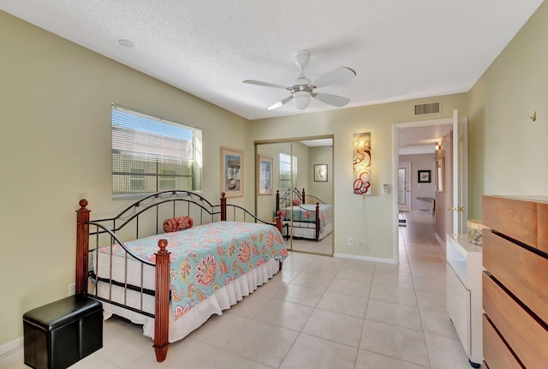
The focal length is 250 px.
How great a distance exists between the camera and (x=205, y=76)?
3.06 metres

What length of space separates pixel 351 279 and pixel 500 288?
2233mm

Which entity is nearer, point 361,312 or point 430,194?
point 361,312

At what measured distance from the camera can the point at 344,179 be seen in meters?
4.34

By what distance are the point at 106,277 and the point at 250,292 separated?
4.91ft

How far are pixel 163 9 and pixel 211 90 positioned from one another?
5.47 ft

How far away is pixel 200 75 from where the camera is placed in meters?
3.03

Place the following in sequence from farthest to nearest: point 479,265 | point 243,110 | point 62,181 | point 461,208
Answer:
point 243,110
point 461,208
point 62,181
point 479,265

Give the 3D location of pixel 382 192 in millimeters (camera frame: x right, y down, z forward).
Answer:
(1766, 126, 4055)

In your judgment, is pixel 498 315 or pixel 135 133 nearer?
pixel 498 315

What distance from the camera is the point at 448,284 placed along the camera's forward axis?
230cm

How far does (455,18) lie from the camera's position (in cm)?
195

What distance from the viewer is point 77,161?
237 cm

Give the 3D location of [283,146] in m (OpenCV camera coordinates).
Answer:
(0.19, -0.74, 4.90)

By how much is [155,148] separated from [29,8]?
1.62 metres

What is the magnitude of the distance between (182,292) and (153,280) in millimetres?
266

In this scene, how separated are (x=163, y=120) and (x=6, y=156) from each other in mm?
1618

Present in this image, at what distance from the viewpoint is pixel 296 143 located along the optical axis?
15.7ft

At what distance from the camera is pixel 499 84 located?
2.48 metres

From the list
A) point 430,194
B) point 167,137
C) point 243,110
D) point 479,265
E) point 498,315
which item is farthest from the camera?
point 430,194

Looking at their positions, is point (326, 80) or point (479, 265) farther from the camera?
point (326, 80)

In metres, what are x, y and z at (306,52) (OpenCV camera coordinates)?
(0.31, -1.28, 2.41)

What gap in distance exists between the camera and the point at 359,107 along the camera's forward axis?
4.21 metres
